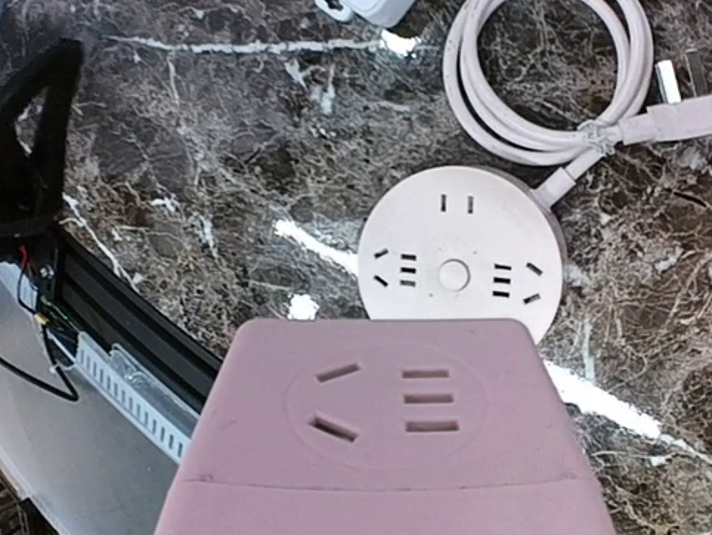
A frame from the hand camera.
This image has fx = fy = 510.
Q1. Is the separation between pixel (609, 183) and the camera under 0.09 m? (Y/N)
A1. N

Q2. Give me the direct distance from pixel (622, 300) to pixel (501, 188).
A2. ~0.084 m

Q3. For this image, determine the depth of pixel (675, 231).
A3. ~0.204 m

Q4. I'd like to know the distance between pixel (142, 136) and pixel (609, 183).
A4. ~0.316 m

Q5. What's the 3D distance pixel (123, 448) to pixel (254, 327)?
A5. ~0.434 m

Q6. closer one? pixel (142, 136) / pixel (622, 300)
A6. pixel (622, 300)

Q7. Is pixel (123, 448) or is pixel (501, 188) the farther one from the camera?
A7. pixel (123, 448)

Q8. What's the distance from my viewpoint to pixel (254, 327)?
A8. ~0.096 m

